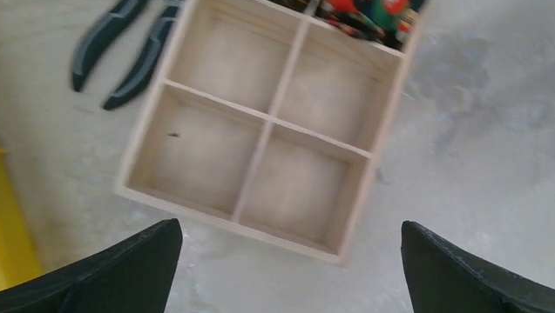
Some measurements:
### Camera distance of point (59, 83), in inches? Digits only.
11.9

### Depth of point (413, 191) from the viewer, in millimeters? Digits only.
313

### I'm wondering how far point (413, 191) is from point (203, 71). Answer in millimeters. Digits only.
201

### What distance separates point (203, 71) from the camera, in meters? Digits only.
0.309

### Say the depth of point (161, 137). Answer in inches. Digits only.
11.8

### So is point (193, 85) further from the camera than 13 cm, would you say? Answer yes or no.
yes

